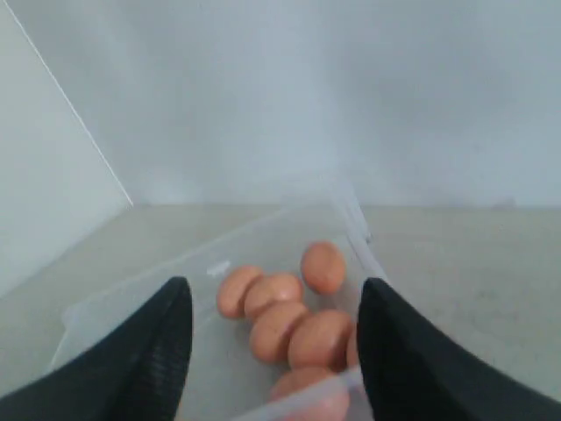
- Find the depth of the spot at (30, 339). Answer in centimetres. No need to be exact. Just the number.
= 63
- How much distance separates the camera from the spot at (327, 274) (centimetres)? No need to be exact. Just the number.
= 39
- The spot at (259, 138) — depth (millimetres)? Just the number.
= 597
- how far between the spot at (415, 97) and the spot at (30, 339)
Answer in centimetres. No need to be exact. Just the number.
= 62
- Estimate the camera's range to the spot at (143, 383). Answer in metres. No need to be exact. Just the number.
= 0.08
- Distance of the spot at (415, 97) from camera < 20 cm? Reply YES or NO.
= NO
